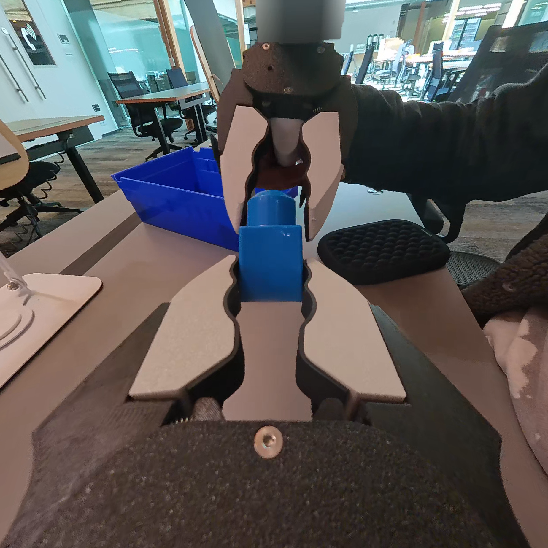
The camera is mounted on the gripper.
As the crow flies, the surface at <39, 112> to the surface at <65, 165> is 1.2 meters.
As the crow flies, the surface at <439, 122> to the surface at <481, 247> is 1.7 meters.
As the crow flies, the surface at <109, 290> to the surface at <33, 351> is 0.1 meters.
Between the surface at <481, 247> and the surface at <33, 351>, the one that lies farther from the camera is the surface at <481, 247>.
